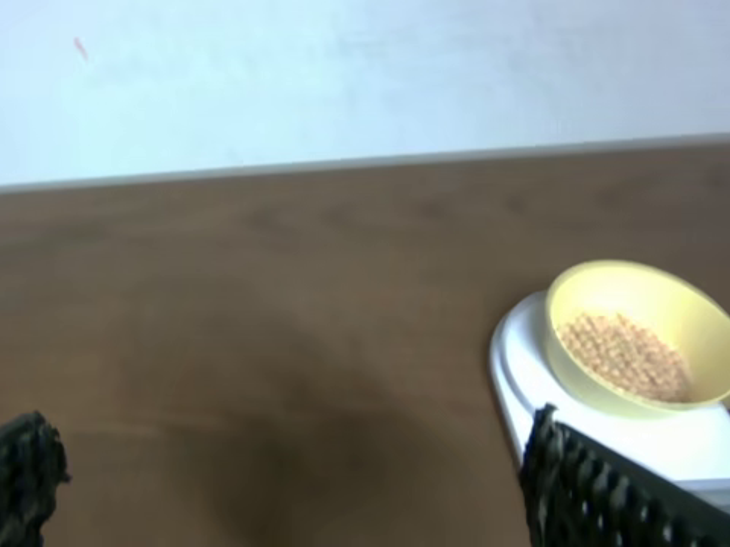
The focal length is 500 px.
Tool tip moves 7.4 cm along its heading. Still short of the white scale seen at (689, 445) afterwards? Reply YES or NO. YES.
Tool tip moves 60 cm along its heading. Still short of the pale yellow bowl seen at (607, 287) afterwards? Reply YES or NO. NO.
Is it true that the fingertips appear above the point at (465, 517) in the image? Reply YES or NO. YES.
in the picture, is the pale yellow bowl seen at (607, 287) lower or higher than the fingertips Higher.
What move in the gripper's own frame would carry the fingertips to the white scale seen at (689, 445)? 26.4 cm to the right, then 17.6 cm down, then 17.4 cm forward.
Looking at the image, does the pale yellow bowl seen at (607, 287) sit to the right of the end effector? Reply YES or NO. YES.
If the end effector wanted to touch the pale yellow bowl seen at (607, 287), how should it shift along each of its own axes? 23.5 cm to the right, then 10.0 cm down, then 25.7 cm forward.
